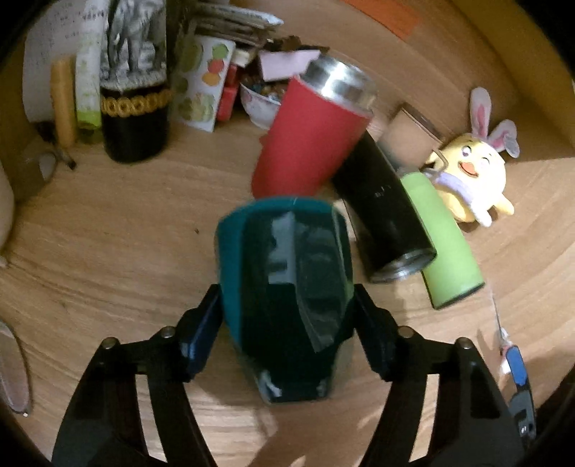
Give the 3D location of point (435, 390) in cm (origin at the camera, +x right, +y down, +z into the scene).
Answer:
(14.7, 15.7, 13.7)

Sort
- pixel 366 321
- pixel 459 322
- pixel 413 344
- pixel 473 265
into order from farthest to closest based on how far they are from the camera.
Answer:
pixel 459 322 > pixel 473 265 > pixel 366 321 > pixel 413 344

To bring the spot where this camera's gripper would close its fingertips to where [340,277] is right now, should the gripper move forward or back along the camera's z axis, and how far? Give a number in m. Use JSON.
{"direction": "back", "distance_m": 0.038}

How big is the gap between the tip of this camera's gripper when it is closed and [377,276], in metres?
0.09

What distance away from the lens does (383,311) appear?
89mm

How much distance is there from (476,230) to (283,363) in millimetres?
516

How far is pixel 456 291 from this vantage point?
16.1cm

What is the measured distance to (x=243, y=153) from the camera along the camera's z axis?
21.9 cm

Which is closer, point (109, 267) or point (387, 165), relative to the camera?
point (109, 267)

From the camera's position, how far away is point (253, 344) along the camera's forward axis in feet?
0.27

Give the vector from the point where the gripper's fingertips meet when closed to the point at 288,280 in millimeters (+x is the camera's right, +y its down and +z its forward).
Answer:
(1, -16, -47)

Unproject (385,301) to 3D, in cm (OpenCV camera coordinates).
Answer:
(8.9, 6.3, 17.8)

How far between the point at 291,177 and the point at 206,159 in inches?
3.81

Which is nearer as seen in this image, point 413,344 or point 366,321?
point 413,344

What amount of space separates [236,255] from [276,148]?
0.279ft

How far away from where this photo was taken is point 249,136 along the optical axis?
240 millimetres

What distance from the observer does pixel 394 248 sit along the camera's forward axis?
0.15 meters

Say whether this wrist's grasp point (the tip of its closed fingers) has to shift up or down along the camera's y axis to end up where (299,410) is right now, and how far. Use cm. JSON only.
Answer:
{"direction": "down", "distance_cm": 7.5}

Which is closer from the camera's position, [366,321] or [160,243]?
[366,321]

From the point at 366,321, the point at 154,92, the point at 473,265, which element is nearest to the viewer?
the point at 366,321

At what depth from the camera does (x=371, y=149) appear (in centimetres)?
21.0

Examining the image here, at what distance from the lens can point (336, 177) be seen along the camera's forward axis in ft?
0.76

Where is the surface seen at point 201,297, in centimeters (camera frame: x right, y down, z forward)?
(-5.3, 4.0, 12.5)

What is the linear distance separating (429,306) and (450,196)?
23.4 centimetres

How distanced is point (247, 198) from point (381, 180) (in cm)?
12.0

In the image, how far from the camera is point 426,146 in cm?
27.0

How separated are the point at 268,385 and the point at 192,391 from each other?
0.05 meters
